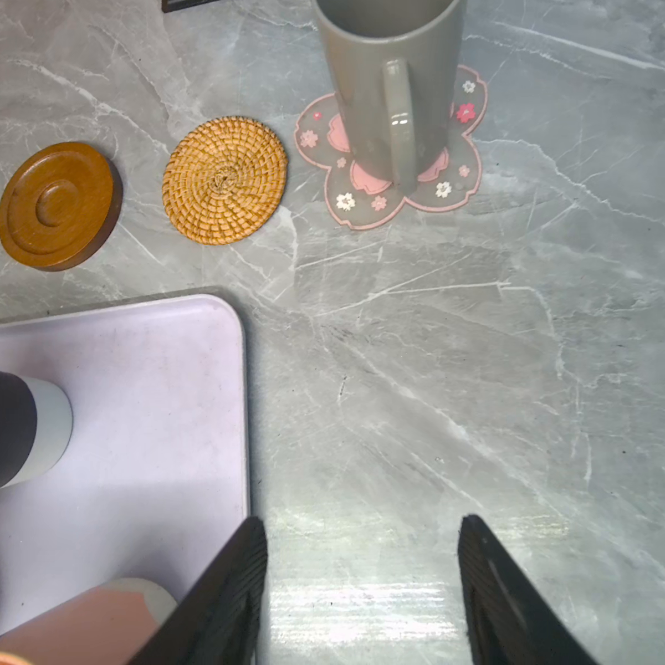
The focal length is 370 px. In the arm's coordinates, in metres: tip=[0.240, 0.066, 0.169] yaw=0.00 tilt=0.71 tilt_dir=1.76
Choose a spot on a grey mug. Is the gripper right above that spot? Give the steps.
Grey mug: pixel (390, 42)
Going straight down, the gripper lands at: (397, 459)
Offset right in the picture ≈ 0.010 m
Offset up in the picture ≈ 0.189 m
Picture right, in the arm's axes = (cos(yaw), sin(yaw)) = (cos(0.00), sin(0.00)) = (1.000, 0.000)
Picture up, in the arm's axes = (-sin(yaw), cos(yaw)) = (0.000, 1.000)
Move = offset right × picture right + offset up × picture up = 0.010 × (1.000, 0.000) + 0.189 × (0.000, 1.000) = (0.010, 0.189) m
Goal = tip + move = (0.240, 0.066) + (0.010, 0.189) = (0.250, 0.255) m
Length of the move = √(0.010² + 0.189²) = 0.189 m
Lined up (within 0.02 m)? 0.189 ≥ 0.02, so no
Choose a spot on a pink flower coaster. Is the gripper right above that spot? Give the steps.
Pink flower coaster: pixel (364, 201)
Going straight down, the gripper lands at: (397, 459)
Offset right in the picture ≈ -0.019 m
Offset up in the picture ≈ 0.176 m
Picture right, in the arm's axes = (cos(yaw), sin(yaw)) = (cos(0.00), sin(0.00)) = (1.000, 0.000)
Picture up, in the arm's axes = (-sin(yaw), cos(yaw)) = (0.000, 1.000)
Move = offset right × picture right + offset up × picture up = -0.019 × (1.000, 0.000) + 0.176 × (0.000, 1.000) = (-0.019, 0.176) m
Goal = tip + move = (0.240, 0.066) + (-0.019, 0.176) = (0.221, 0.242) m
Length of the move = √((-0.019)² + 0.176²) = 0.177 m
Lined up (within 0.02 m)? 0.177 ≥ 0.02, so no
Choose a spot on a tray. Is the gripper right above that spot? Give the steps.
Tray: pixel (139, 504)
Going straight down, the gripper lands at: (397, 459)
Offset right in the picture ≈ -0.181 m
Offset up in the picture ≈ -0.030 m
Picture right, in the arm's axes = (cos(yaw), sin(yaw)) = (cos(0.00), sin(0.00)) = (1.000, 0.000)
Picture up, in the arm's axes = (-sin(yaw), cos(yaw)) = (0.000, 1.000)
Move = offset right × picture right + offset up × picture up = -0.181 × (1.000, 0.000) + (-0.030) × (0.000, 1.000) = (-0.181, -0.030) m
Goal = tip + move = (0.240, 0.066) + (-0.181, -0.030) = (0.059, 0.036) m
Length of the move = √((-0.181)² + (-0.030)²) = 0.183 m
Lined up (within 0.02 m)? 0.183 ≥ 0.02, so no
